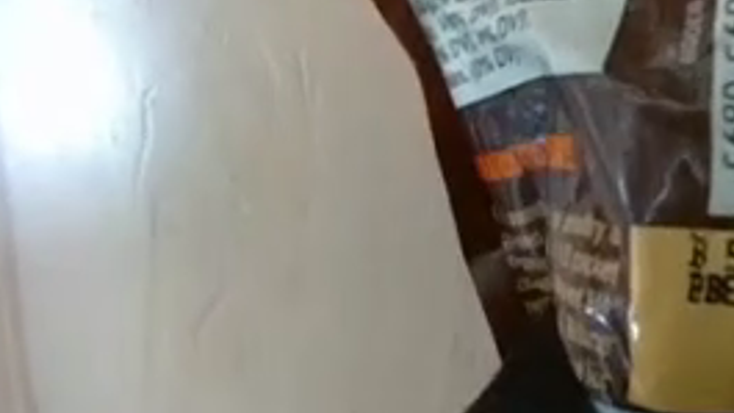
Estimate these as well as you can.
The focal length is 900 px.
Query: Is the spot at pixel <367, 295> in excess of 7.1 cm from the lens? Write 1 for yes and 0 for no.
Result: 1
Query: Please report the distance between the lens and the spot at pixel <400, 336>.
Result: 14 cm
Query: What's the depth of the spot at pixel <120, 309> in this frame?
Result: 18 cm
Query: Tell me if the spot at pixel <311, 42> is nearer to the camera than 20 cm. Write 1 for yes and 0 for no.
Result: 1
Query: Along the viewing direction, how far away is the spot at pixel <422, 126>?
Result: 12 cm
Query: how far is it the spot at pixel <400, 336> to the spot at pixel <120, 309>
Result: 6 cm
